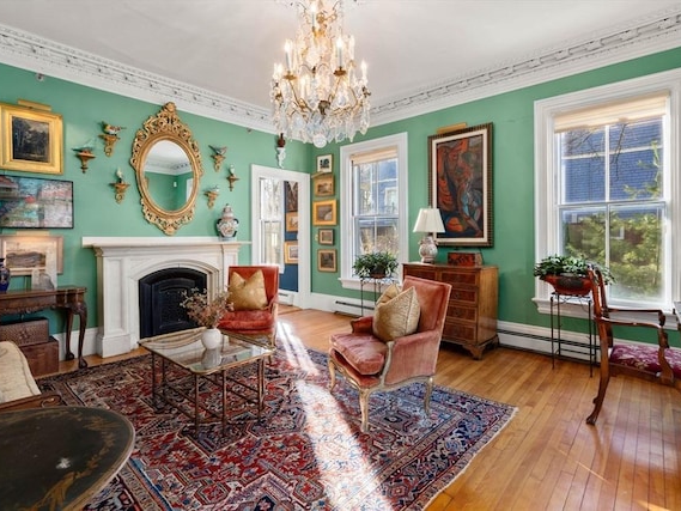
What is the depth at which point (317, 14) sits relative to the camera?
8.90 ft

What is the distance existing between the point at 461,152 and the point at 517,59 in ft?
3.66

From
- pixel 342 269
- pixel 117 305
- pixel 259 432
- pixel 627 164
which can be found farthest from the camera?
pixel 342 269

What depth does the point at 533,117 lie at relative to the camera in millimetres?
3949

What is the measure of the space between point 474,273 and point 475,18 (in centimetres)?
239

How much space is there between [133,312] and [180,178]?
1.78m

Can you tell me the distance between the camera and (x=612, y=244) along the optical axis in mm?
3562

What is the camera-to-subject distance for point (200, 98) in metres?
4.92

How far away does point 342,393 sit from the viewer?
300cm

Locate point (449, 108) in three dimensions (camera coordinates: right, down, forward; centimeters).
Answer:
(139, -188, 463)

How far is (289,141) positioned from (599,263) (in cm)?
469

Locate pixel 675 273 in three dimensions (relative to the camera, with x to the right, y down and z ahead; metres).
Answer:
(2.97, 0.16, 3.15)

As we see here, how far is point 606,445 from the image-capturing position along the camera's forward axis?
7.27 ft

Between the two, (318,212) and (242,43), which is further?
(318,212)

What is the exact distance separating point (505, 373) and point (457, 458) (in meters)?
1.57

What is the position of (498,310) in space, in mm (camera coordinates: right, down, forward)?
(1870, 651, 4268)

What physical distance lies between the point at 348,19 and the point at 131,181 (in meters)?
3.08

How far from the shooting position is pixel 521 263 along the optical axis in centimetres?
408

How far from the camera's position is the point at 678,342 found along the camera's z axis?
127 inches

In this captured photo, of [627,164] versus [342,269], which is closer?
[627,164]

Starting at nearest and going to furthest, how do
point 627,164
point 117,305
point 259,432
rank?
point 259,432, point 627,164, point 117,305

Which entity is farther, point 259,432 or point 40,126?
point 40,126

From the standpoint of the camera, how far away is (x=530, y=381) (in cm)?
324
